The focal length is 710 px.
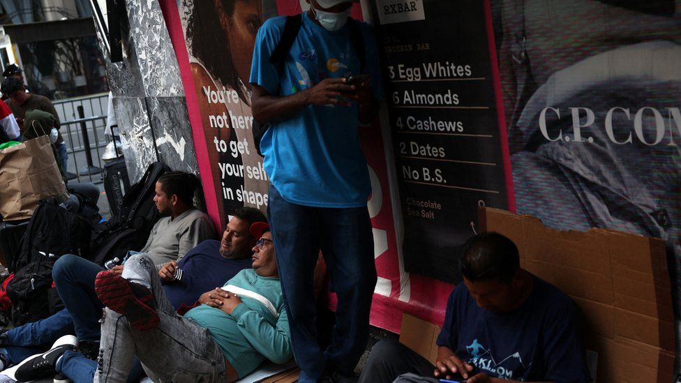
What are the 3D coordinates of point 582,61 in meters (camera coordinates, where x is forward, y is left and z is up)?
(2.73, -0.92, 0.50)

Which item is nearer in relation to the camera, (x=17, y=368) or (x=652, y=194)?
(x=652, y=194)

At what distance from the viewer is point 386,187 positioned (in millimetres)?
3820

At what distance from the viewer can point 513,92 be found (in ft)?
9.92

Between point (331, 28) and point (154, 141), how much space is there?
11.5 ft

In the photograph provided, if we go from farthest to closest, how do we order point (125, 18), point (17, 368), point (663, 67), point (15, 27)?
point (15, 27) → point (125, 18) → point (17, 368) → point (663, 67)

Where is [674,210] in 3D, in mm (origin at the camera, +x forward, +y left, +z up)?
(2590, -1210, -68)

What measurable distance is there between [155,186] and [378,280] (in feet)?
8.41

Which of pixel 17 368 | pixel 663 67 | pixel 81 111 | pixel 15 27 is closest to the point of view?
pixel 663 67

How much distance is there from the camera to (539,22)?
2.85 metres

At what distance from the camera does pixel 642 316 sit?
2.69 meters

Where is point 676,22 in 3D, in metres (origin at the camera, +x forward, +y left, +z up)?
(2.40, -1.13, 0.57)

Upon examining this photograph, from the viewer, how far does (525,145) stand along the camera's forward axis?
3049 millimetres

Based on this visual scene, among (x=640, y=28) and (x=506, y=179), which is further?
(x=506, y=179)

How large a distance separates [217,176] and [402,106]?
228 cm

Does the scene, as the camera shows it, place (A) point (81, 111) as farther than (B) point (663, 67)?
Yes

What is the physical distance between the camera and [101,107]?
48.8 ft

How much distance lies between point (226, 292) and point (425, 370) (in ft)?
4.76

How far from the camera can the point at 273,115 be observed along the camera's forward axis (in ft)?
10.8

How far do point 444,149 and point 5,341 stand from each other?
3236mm

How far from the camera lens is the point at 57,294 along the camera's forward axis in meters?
5.08

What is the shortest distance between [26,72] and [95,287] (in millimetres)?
16197

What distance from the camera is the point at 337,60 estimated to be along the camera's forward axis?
3.34m
